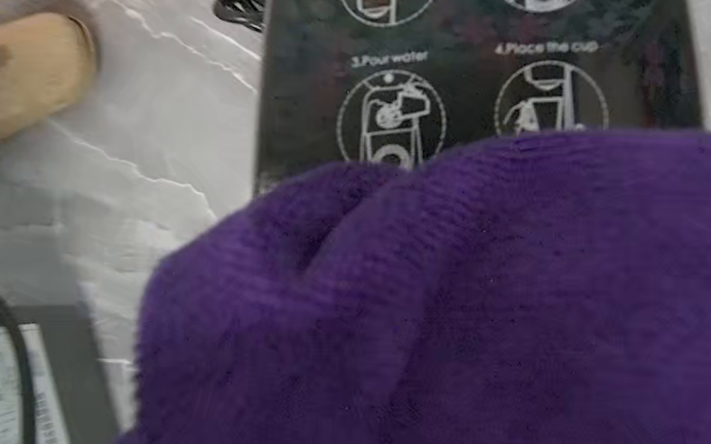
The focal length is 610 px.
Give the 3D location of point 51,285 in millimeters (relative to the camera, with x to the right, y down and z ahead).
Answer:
(-195, 36, 398)

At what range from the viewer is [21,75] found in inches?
14.88

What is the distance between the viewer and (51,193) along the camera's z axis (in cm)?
40.6

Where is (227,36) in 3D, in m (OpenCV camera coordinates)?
(-0.085, -0.118, 0.398)

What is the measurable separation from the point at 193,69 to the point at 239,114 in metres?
0.045

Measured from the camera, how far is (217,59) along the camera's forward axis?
1.303 feet

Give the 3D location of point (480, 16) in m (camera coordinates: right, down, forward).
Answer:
(0.027, -0.042, 0.128)

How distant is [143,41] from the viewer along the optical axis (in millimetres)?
408

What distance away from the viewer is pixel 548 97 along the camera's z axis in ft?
0.399

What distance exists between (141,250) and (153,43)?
0.131m

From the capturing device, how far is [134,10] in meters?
0.412

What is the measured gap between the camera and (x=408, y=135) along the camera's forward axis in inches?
4.99

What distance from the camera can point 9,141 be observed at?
41.4 cm

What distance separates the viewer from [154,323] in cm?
7.8
